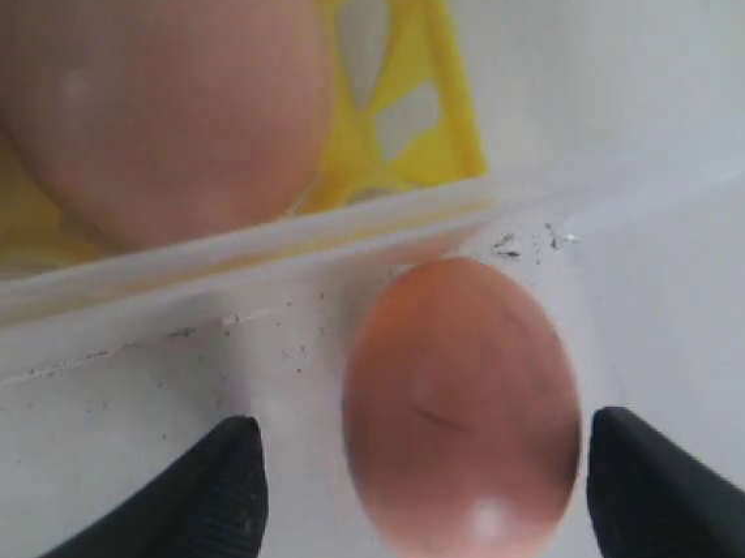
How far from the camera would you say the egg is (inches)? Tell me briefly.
4 inches, roughly.
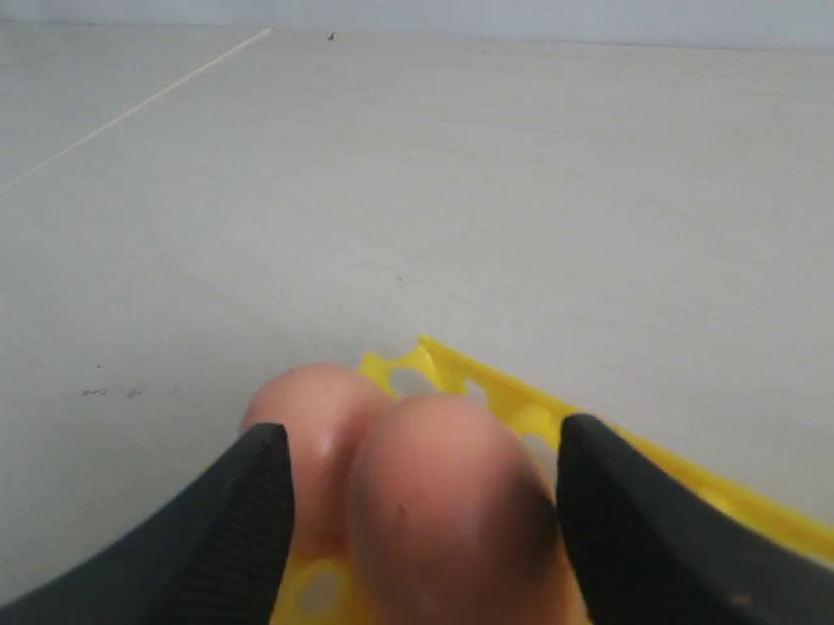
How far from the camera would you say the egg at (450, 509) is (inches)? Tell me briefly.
4 inches, roughly.
